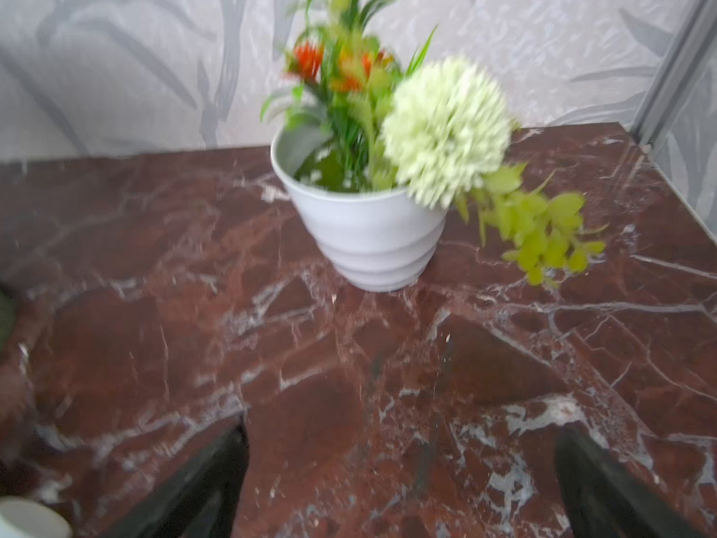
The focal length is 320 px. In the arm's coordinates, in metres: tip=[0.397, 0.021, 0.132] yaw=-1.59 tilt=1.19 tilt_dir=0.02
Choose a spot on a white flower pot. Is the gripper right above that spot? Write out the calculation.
White flower pot: at (372, 237)
Going straight down, the gripper lands at: (413, 497)
Error right in the picture ≈ -0.016 m
Error up in the picture ≈ 0.119 m
Picture right, in the arm's axes = (cos(yaw), sin(yaw)) = (cos(-1.59), sin(-1.59)) = (-0.019, -1.000)
Picture up, in the arm's axes = (-sin(yaw), cos(yaw)) = (1.000, -0.019)
Move = error right * picture right + error up * picture up = -0.016 * (-0.019, -1.000) + 0.119 * (1.000, -0.019) = (0.119, 0.014) m
Target = tip + move = (0.397, 0.021) + (0.119, 0.014) = (0.516, 0.035) m
Distance to move = sqrt(0.119^2 + 0.014^2) = 0.120 m
Lined up (within 0.02 m)? 0.120 >= 0.02, so no
